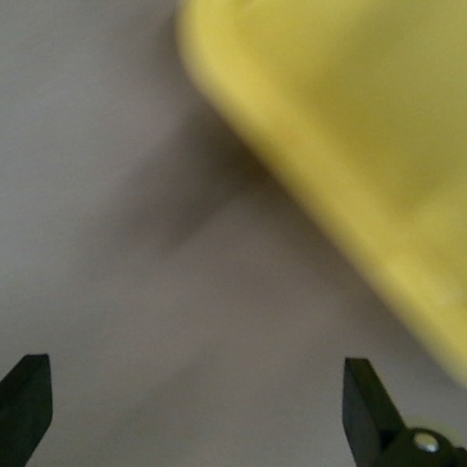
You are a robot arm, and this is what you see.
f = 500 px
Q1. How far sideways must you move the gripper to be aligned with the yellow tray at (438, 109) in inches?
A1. Something like 4.2 inches to the right.

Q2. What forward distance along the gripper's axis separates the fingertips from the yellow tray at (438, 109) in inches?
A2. 3.2 inches from the fingertips.

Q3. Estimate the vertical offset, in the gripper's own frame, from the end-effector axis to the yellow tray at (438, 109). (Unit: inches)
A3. Should be 3.5 inches up.

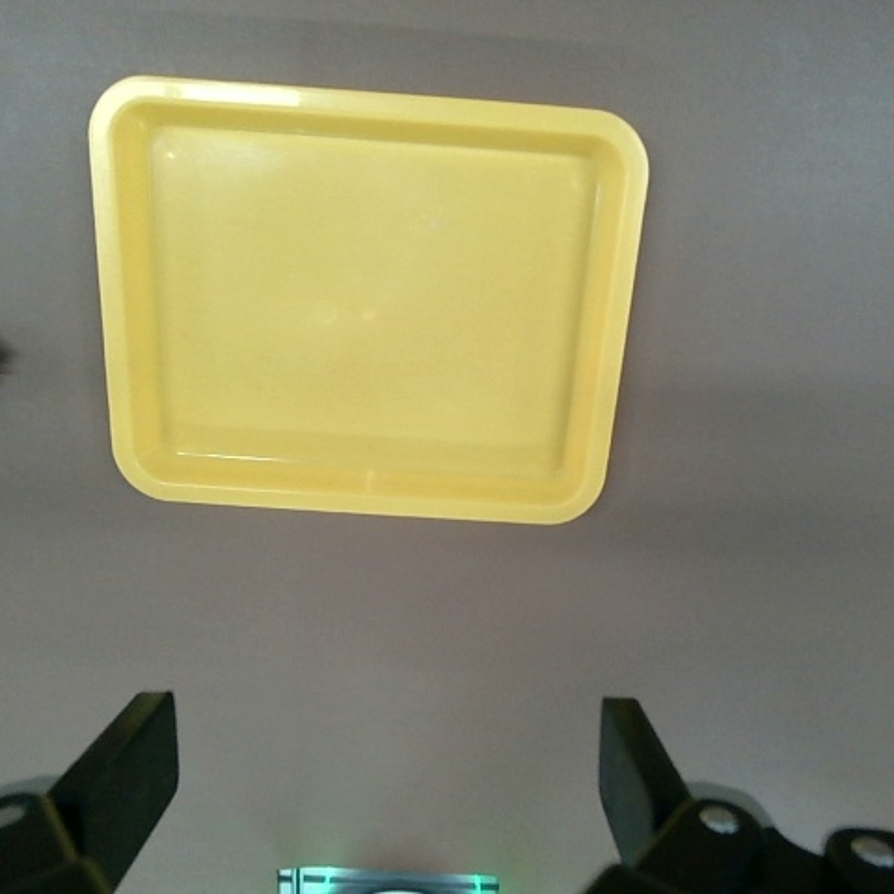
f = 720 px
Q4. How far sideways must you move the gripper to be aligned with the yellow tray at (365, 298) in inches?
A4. Something like 1.5 inches to the left.

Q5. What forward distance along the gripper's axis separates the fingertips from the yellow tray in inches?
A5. 13.0 inches from the fingertips.

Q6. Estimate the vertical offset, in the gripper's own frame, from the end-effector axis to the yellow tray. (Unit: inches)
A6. Should be 4.8 inches up.

